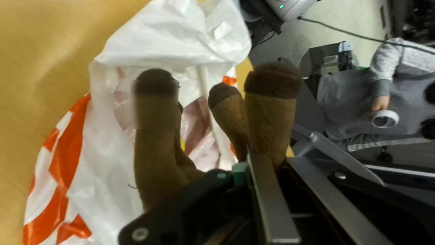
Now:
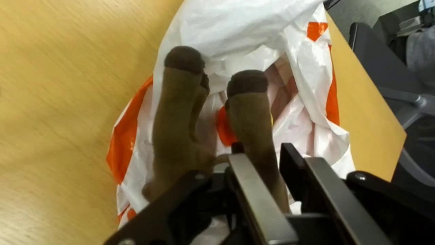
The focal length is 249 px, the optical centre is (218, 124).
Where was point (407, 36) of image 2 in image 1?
[320, 76]
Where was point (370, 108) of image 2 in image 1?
hidden
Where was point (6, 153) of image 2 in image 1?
out of view
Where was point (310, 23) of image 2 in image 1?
[226, 76]
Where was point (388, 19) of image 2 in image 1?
[315, 52]
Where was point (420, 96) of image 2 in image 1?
[313, 133]
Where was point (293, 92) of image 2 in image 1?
[208, 126]
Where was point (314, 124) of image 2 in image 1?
[220, 154]
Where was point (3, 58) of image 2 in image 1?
out of view
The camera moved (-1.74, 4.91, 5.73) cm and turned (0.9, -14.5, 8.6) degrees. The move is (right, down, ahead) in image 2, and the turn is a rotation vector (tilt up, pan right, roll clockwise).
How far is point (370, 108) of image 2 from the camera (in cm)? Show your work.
In image 1: hidden, so can't triangulate
Estimated depth ≈ 46.2 cm
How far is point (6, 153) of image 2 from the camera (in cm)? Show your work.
In image 1: out of view, so can't triangulate
Estimated depth ≈ 20.7 cm
